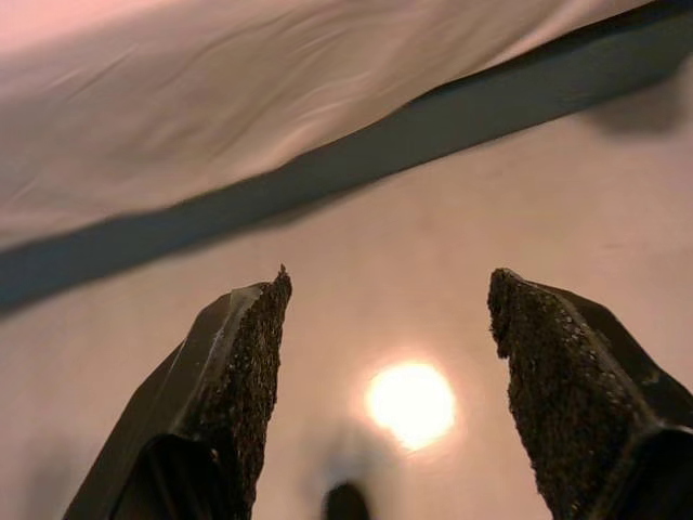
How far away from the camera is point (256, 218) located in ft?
2.780

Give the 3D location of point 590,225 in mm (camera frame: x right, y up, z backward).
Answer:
(450, 54, -797)

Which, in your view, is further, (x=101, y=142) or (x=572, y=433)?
(x=101, y=142)

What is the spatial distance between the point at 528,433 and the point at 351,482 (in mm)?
613

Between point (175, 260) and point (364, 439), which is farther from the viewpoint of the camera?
point (175, 260)

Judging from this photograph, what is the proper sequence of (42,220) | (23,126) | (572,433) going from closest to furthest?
(572,433) < (23,126) < (42,220)

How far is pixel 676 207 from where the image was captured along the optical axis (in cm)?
80.0

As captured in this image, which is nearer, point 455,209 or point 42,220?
point 42,220

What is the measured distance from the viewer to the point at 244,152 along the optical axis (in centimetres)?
55.3

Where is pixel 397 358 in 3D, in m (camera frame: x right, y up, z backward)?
(0.086, -0.163, -0.698)

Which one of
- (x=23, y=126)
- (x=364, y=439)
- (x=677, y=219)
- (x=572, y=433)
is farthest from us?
(x=677, y=219)

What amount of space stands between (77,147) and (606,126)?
0.902 metres

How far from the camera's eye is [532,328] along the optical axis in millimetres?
87

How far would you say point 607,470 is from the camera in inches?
2.48

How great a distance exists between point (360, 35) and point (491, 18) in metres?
0.176

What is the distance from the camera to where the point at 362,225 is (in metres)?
0.828

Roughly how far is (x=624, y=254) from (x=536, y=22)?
0.448m

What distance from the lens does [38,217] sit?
53.7 centimetres

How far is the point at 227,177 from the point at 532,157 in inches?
23.04

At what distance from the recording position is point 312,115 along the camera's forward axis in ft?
1.771

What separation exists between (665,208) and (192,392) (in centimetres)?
96.4

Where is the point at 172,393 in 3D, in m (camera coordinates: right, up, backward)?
(-0.025, -0.020, -0.065)

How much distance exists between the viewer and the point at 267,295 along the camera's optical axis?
0.092 m
